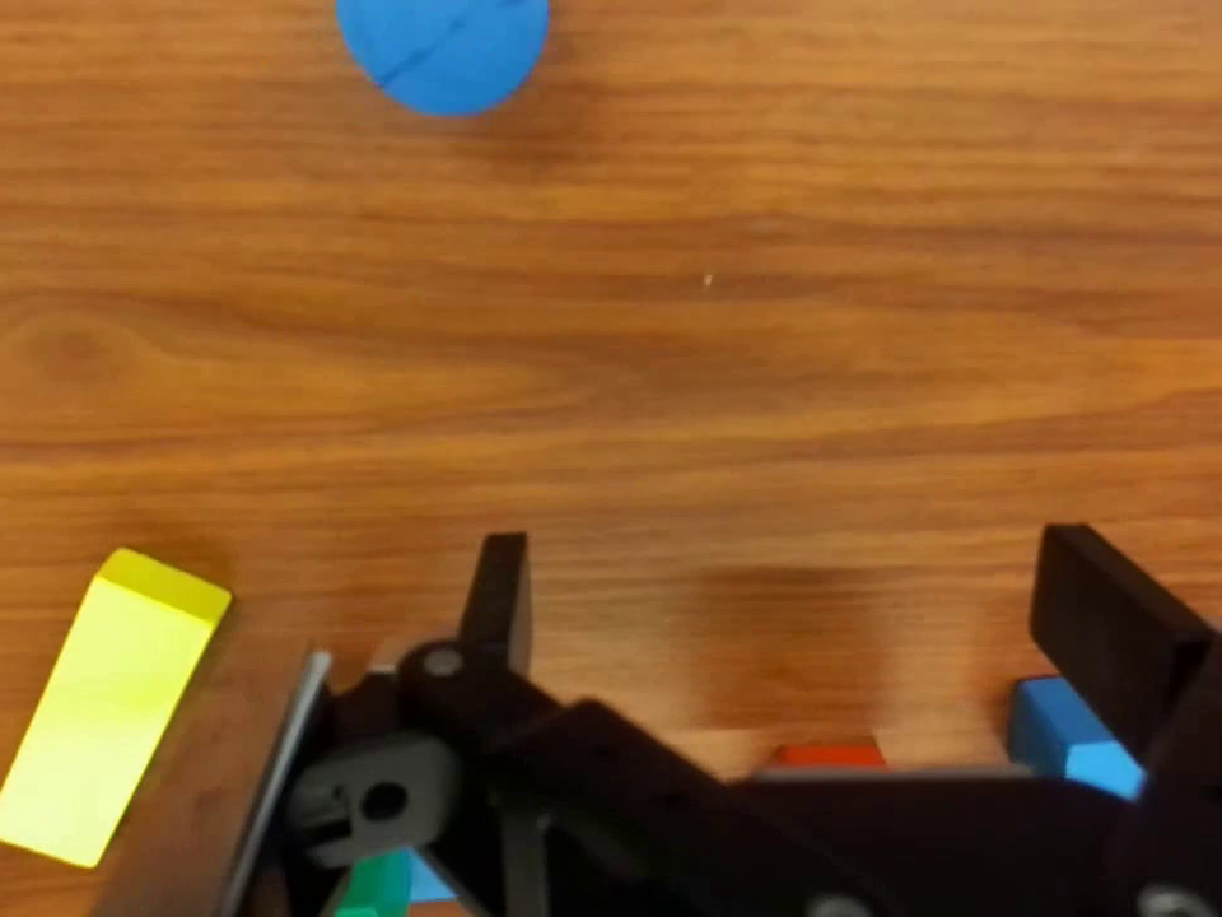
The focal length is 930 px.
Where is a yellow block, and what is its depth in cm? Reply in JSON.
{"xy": [150, 609], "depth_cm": 21.9}
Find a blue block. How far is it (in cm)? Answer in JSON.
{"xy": [1062, 743], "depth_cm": 23.7}
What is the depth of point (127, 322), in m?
0.207
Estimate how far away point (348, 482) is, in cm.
22.5
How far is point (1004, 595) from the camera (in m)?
0.250
